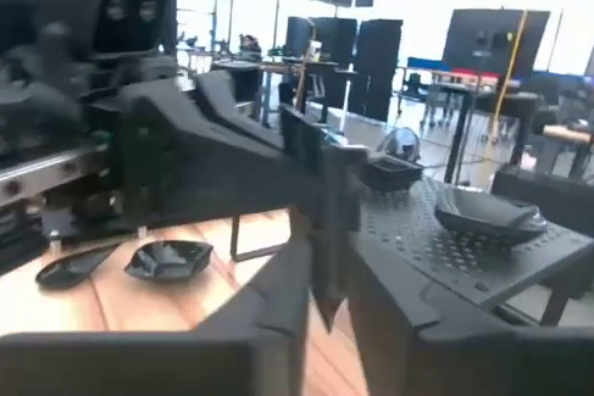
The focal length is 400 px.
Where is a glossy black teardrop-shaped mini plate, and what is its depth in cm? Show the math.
Pixel: (171, 260)
Opposite edges: (131, 261), (209, 261)
Size in the image = 209 - 131 = 78 px
Real size: about 8.9 cm
Distance = focal length * real size / size in the image = 400 * 8.9 / 78 = 45.6 cm
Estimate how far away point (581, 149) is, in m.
2.44
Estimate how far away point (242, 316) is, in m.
0.06
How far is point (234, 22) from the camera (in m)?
4.76
